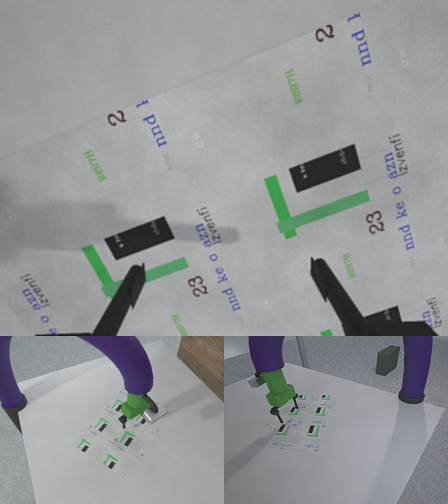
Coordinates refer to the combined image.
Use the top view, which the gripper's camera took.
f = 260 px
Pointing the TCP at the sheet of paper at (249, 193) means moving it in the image up.
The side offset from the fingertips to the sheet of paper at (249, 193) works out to 1.1 centimetres to the right.
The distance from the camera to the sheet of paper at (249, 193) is 13.7 centimetres.
